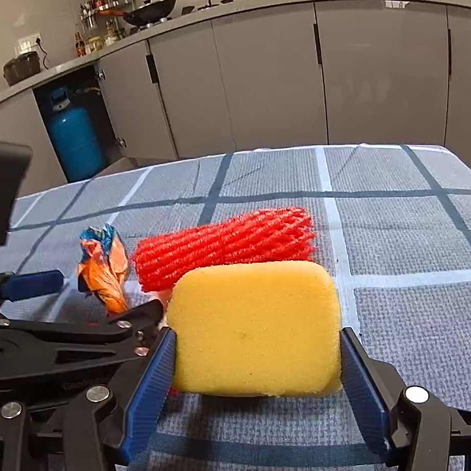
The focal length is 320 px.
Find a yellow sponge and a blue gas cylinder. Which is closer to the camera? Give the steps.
Yellow sponge: at (254, 328), depth ~ 11.5 cm
Blue gas cylinder: at (74, 140), depth ~ 149.7 cm
Depths: 11.5 < 149.7
Closer to the camera: yellow sponge
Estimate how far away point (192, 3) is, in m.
1.435
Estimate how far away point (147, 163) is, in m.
1.705
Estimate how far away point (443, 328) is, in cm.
15.0
